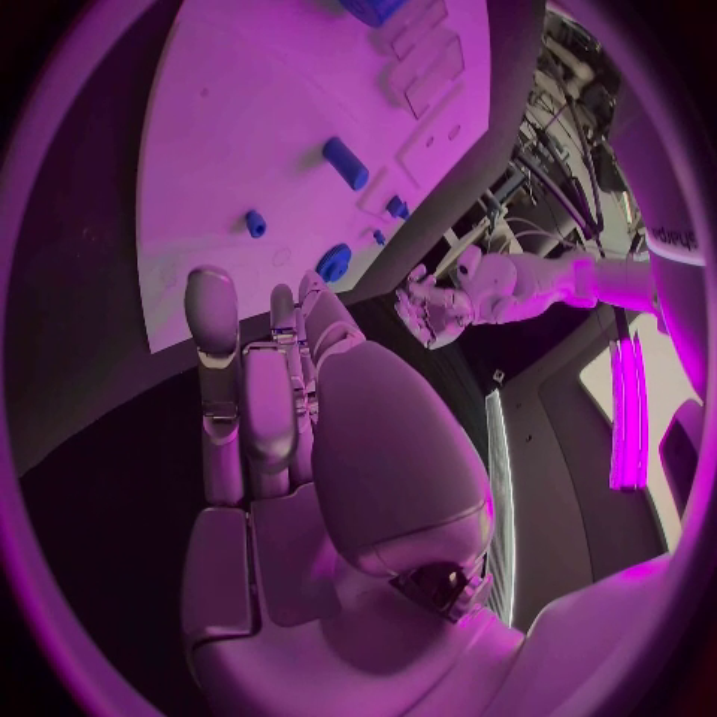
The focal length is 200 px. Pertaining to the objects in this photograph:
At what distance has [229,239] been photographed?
0.14 m

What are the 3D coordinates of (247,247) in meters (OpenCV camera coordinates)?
(-0.096, -0.080, 0.156)

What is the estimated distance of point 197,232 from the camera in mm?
107

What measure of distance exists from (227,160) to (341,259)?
202 mm

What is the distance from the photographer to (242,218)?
130 millimetres

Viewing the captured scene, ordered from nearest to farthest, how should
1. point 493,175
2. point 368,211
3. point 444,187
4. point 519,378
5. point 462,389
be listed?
point 368,211 < point 444,187 < point 493,175 < point 462,389 < point 519,378

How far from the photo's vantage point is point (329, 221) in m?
0.21

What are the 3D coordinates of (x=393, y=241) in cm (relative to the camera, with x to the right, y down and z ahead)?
(8.7, -20.3, 40.5)

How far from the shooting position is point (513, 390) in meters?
2.58

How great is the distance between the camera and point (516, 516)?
1.28 meters

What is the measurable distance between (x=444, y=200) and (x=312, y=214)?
0.37m

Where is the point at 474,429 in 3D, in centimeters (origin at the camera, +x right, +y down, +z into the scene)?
(139.7, 66.5, 202.8)

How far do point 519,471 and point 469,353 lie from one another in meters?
1.68

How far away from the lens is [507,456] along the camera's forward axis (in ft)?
6.15

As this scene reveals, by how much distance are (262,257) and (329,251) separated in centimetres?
10.7

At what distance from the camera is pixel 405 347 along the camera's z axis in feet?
4.86

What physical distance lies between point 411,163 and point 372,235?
12.2cm

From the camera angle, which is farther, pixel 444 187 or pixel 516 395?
pixel 516 395

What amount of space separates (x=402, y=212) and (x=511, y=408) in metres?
3.13

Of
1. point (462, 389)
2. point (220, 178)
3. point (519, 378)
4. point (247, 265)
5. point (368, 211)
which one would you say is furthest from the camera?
point (519, 378)

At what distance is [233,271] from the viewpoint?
165mm

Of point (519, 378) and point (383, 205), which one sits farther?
point (519, 378)

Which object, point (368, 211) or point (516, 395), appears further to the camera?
point (516, 395)
